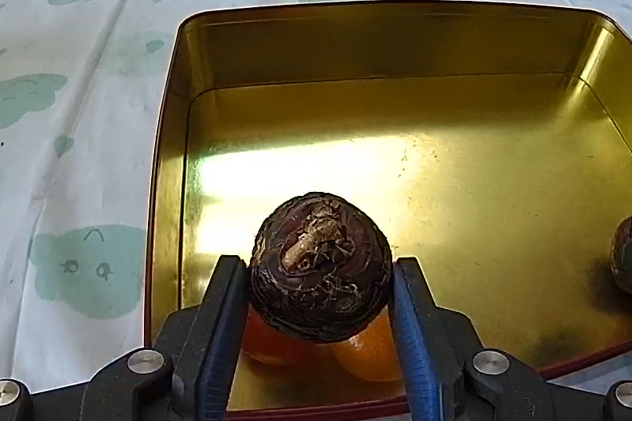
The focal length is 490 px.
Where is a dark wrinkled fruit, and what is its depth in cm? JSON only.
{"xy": [319, 269], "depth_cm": 10.5}
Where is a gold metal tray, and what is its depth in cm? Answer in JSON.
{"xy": [495, 137], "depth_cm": 23.7}
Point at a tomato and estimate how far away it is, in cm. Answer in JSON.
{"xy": [266, 344], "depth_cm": 14.4}
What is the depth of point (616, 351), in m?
0.115
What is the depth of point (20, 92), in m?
0.252
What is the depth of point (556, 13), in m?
0.235
